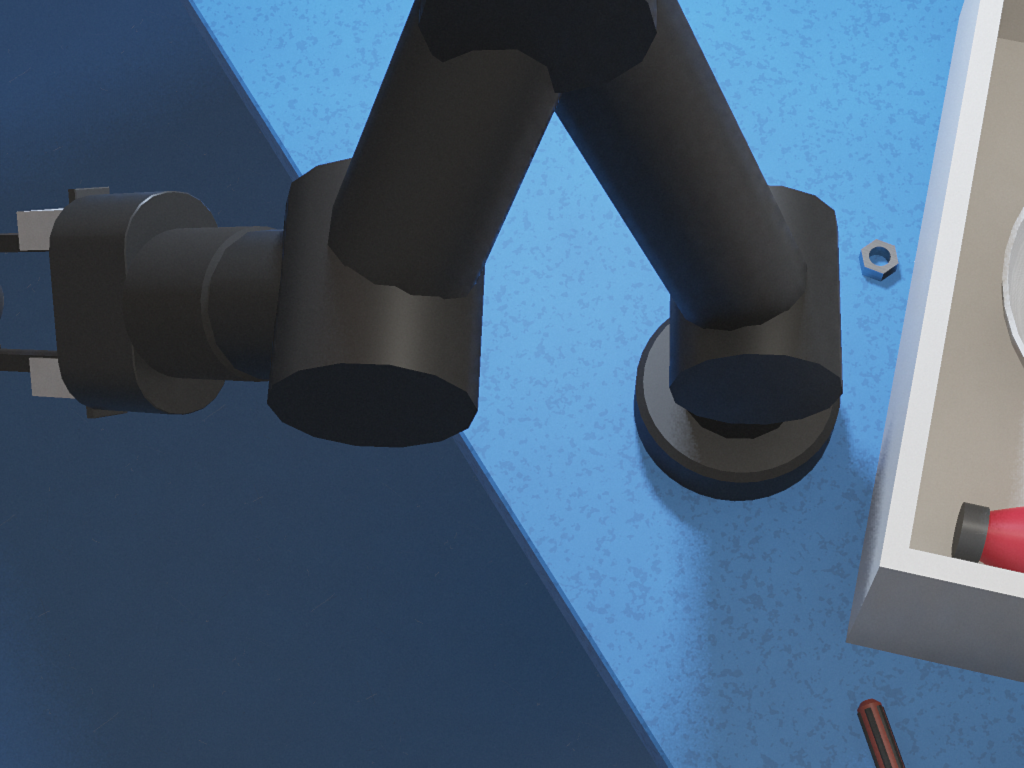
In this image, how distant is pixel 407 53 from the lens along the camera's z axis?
2.497ft

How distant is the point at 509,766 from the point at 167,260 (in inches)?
42.71

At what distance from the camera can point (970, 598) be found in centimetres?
98.0

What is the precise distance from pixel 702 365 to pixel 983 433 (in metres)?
0.23

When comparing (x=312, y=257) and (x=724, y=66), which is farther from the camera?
(x=724, y=66)

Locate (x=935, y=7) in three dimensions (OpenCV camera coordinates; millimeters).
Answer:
(254, -226, 1242)

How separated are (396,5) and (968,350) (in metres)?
0.40

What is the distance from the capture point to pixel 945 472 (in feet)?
3.66

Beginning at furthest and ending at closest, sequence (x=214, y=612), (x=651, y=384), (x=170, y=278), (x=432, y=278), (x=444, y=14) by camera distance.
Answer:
(x=214, y=612) → (x=651, y=384) → (x=170, y=278) → (x=432, y=278) → (x=444, y=14)

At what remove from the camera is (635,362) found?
1.15 meters

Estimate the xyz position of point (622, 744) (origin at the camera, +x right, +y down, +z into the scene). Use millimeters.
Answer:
(101, 330, 1892)

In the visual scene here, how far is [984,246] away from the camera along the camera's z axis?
117.1 cm

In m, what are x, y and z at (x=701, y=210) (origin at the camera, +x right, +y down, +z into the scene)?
(0.080, -0.073, 0.874)

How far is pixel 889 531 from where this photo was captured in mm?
977

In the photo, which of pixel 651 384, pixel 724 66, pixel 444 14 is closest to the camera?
pixel 444 14

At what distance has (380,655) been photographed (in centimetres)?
193.0

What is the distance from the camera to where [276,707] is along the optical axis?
1.91 meters

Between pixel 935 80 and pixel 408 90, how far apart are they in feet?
1.79

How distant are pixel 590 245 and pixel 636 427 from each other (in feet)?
0.38

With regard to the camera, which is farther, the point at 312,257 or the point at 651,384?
the point at 651,384

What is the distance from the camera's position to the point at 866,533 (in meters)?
1.10

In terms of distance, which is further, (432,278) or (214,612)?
(214,612)

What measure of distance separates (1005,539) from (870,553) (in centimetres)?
7.5
